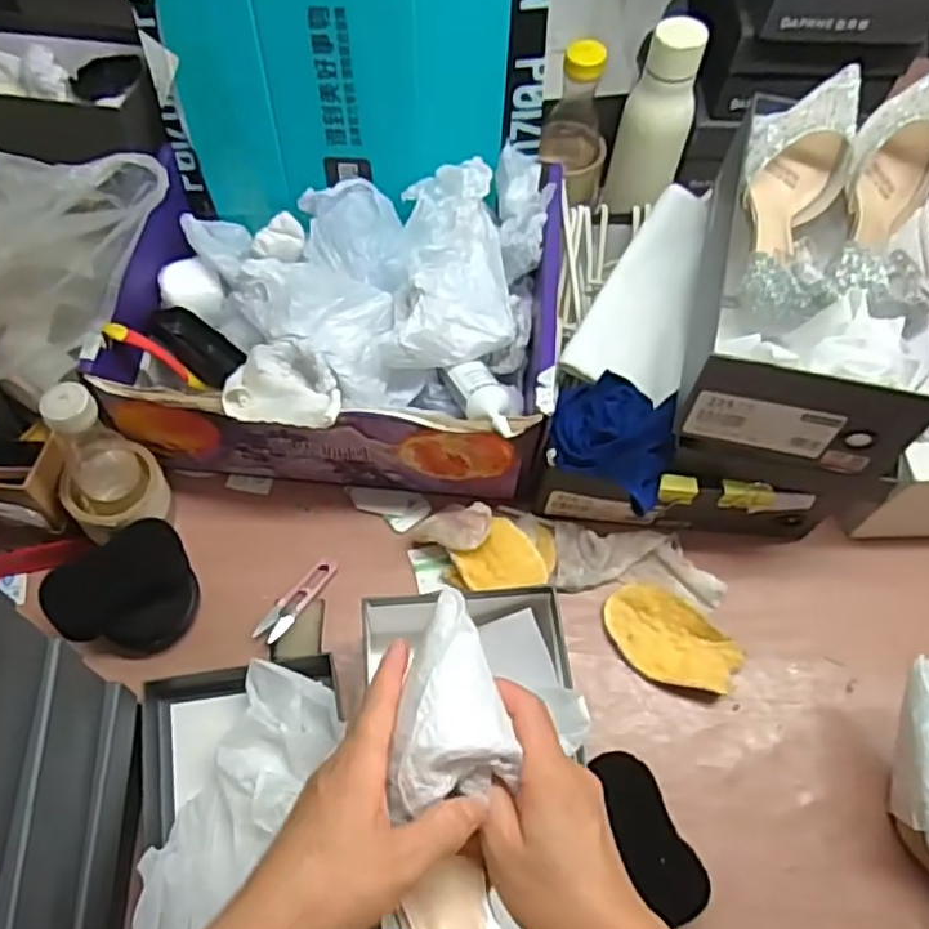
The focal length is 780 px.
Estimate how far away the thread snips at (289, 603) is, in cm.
71.8
